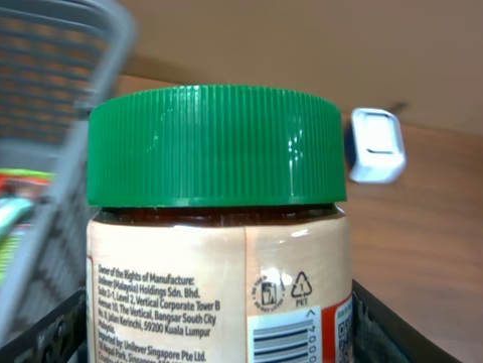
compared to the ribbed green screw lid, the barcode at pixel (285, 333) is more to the right in this shot.
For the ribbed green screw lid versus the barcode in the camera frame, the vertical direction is up.
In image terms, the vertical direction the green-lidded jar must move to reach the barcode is down.
